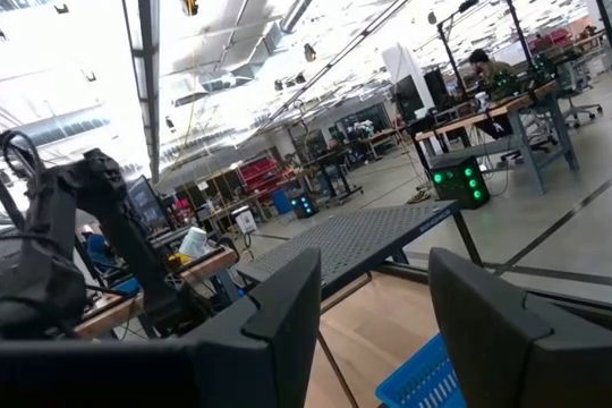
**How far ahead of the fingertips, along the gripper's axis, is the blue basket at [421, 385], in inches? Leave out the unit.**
6.7

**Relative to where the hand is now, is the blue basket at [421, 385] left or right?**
right

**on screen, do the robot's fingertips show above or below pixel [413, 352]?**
above

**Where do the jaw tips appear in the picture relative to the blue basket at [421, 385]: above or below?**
above

